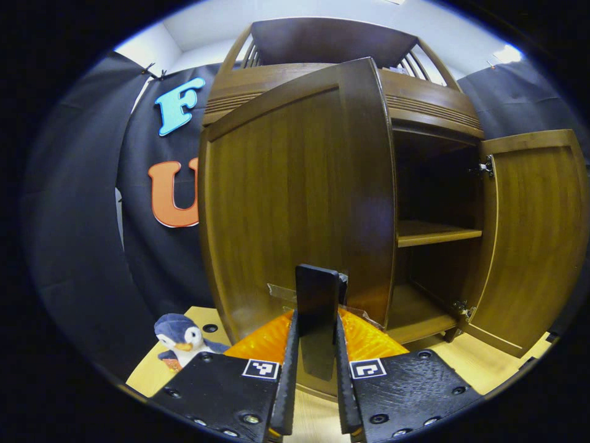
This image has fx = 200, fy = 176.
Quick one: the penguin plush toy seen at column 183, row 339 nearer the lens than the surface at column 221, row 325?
Yes.

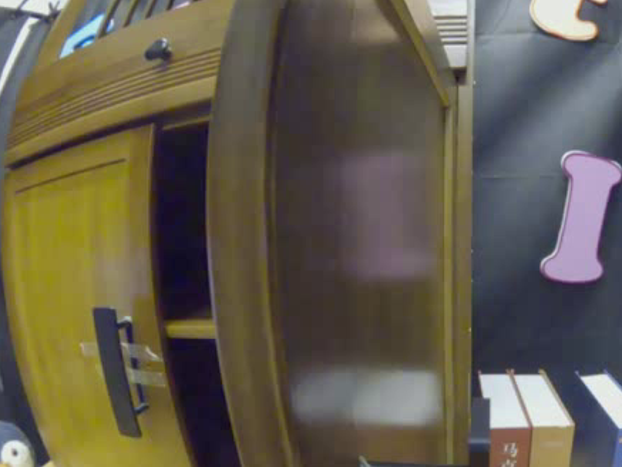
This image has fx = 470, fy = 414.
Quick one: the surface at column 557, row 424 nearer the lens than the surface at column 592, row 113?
Yes.

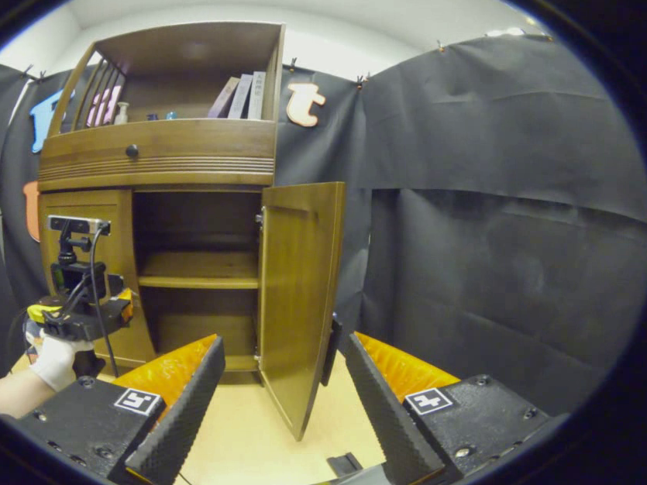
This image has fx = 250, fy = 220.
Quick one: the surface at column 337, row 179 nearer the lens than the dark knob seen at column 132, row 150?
No.

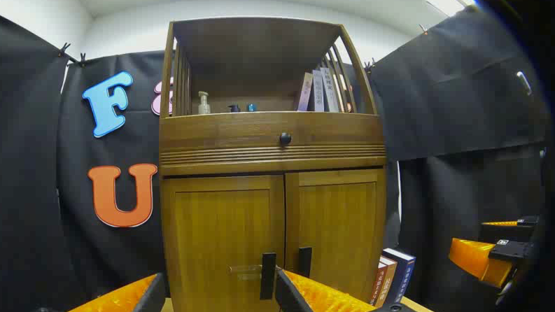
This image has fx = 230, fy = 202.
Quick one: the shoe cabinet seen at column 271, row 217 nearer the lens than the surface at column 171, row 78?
Yes.

